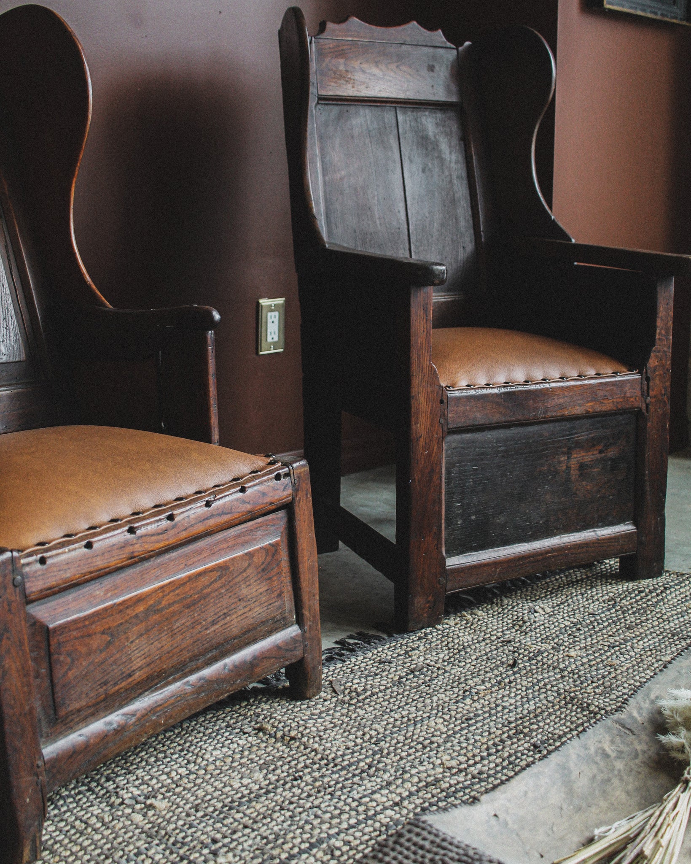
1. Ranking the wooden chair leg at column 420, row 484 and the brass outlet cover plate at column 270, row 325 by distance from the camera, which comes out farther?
The brass outlet cover plate.
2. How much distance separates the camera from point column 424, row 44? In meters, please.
2.774 meters.
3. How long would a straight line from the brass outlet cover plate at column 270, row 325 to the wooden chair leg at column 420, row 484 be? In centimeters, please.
86.8 centimeters.
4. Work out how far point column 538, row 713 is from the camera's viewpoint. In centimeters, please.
217.6 centimeters.
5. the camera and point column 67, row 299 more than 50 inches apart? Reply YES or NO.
YES.
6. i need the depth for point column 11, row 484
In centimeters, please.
191.1 centimeters.
